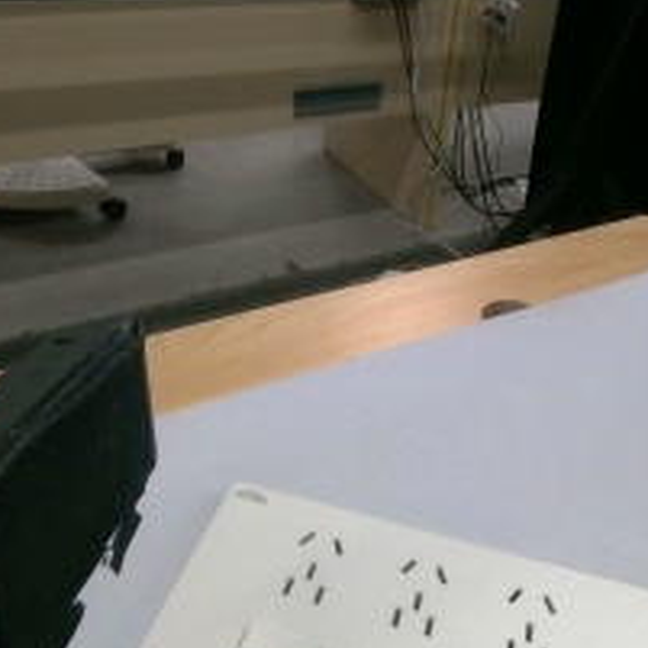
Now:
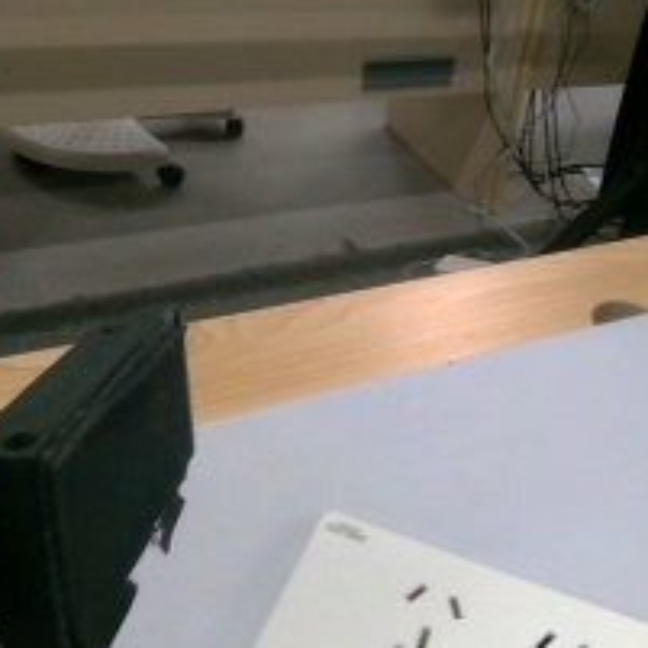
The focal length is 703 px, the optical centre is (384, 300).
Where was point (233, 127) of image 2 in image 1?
[174, 158]
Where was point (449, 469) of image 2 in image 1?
[346, 446]
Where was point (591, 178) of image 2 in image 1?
[521, 189]
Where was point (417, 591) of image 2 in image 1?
[309, 538]
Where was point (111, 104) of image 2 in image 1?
[49, 144]
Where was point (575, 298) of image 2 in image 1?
[469, 299]
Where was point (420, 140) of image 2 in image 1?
[357, 161]
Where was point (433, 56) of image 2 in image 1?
[360, 82]
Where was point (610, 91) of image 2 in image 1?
[529, 107]
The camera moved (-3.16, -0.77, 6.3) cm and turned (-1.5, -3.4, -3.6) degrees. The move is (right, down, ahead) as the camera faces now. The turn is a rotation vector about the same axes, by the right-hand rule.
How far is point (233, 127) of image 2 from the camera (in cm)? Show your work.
In image 1: (174, 158)
Lens distortion: small
Corrected for the turn = (174, 158) rotated by (1.5, 3.4, 3.6) degrees = (227, 130)
Parallax in x = 227 − 233 = -6 px, too small to triangulate
Depth by eye ≈ 200.3 cm
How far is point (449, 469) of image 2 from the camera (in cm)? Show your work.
In image 1: (346, 446)
Lens distortion: small
Corrected for the turn = (346, 446) rotated by (1.5, 3.4, 3.6) degrees = (379, 425)
Parallax in x = 379 − 449 = -70 px
Pixels from centre = 379 − 384 = -5 px
Depth = (focal length × move right − pixels from centre × move ahead) / parallax = (703 × (-3.16) − (-5) × 6.3) / (-70) = (-2221.48 − (-31.5)) / (-70) = -2189.98 / (-70) = 31.3 cm
